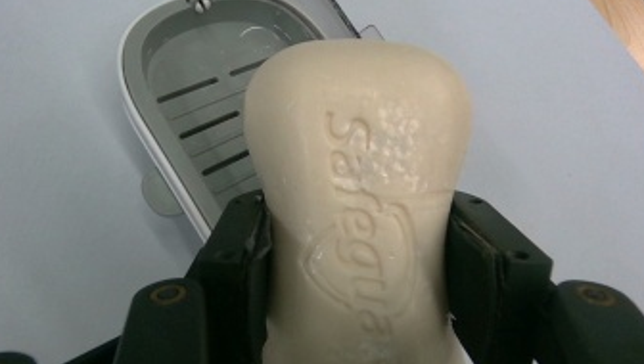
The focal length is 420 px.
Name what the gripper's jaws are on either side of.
A bar of soap
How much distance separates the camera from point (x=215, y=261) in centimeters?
Approx. 7.0 cm
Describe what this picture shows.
A gripper with dark jaws holds a cream bar of soap above a pale surface, with a grey and white soap dish behind it.
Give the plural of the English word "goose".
The plural of "goose" is "geese".
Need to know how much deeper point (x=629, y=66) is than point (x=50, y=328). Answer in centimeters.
Approx. 7.8 cm
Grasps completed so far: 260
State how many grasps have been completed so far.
So far, 260 grasps have been completed.
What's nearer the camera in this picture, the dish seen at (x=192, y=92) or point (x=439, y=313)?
Point (x=439, y=313)
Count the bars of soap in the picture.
One
